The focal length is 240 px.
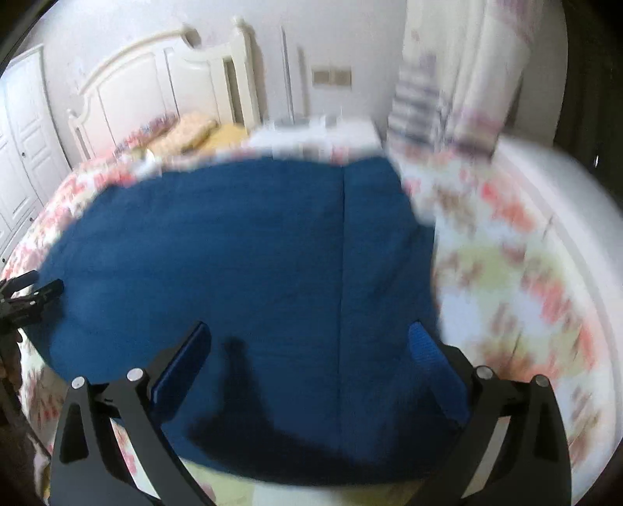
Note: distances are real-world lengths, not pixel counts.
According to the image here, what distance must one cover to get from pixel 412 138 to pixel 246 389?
848 millimetres

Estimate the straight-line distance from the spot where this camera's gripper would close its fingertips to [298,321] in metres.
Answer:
0.013

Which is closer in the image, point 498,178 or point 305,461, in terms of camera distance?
point 305,461

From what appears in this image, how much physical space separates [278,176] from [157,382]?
0.204 meters

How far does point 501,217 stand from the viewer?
258mm

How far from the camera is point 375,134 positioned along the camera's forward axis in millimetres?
814

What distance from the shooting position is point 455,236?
0.786ft

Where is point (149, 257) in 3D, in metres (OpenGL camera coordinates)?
(-0.141, -0.001, -0.172)

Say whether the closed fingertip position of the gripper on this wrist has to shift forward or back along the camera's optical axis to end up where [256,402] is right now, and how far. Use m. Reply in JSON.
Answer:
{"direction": "back", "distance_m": 0.023}

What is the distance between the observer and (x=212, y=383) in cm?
11.3

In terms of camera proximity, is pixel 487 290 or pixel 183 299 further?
pixel 487 290

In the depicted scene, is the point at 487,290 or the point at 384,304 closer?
the point at 384,304

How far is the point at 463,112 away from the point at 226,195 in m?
0.431

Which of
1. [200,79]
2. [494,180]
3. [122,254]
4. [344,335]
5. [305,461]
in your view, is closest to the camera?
[305,461]

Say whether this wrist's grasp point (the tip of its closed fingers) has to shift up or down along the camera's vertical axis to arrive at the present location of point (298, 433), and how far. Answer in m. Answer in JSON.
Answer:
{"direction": "down", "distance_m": 0.052}

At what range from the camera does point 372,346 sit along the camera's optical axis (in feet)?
0.406

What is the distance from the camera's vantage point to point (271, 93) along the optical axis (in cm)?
93.7

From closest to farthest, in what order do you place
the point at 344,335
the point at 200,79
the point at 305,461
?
the point at 305,461 → the point at 344,335 → the point at 200,79

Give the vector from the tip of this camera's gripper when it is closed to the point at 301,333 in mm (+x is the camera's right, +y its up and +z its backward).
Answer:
(-7, -8, -3)

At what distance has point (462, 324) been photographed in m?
0.169

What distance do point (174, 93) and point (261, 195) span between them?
124.8cm

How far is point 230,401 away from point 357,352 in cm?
7.5

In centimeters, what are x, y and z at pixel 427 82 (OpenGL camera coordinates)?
(36.9, 55.9, -55.5)

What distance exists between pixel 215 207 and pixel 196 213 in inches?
0.78

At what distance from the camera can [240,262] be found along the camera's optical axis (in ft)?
0.541

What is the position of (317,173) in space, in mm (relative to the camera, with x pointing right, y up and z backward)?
(4, 80, -225)

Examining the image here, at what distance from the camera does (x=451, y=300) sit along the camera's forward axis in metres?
0.186
